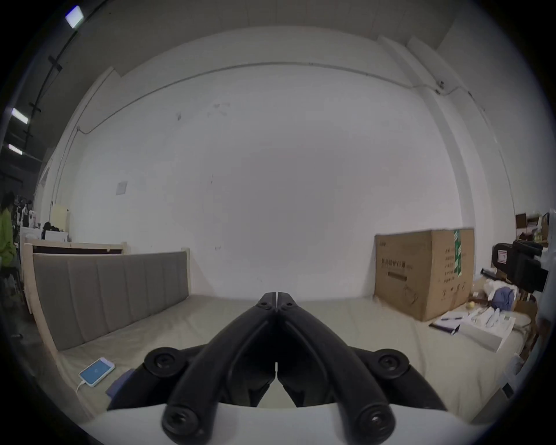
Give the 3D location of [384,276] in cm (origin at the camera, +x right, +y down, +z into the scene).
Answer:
(78.8, 39.9, 101.9)

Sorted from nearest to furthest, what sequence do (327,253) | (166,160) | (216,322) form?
(216,322) < (327,253) < (166,160)

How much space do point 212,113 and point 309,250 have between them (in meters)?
1.650

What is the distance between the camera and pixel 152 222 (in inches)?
49.44

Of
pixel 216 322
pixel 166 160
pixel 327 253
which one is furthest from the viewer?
pixel 166 160

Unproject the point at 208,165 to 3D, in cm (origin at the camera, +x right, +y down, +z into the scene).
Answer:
(-61.0, -50.5, 130.6)

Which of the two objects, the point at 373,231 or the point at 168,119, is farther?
the point at 168,119

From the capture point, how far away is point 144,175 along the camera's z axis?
51.89 inches

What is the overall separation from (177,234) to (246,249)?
622 mm

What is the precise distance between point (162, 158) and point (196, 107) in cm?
68.9

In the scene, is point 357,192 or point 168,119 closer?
point 357,192

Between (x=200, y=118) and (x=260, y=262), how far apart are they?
5.129 feet

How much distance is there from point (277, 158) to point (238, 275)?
99.2 centimetres

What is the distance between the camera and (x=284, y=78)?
143.3 cm

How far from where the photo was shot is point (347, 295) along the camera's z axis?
1.151 m

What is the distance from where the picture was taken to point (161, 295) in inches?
31.01

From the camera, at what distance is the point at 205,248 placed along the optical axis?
122.3 centimetres

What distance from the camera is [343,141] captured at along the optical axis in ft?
4.278

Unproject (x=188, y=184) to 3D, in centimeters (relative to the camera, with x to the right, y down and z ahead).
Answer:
(-79.6, -34.0, 129.0)

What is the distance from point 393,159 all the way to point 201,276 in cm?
204.1

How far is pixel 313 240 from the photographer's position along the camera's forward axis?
120.9cm

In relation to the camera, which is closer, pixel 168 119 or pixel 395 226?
pixel 395 226

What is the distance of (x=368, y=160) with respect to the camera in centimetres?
127.6
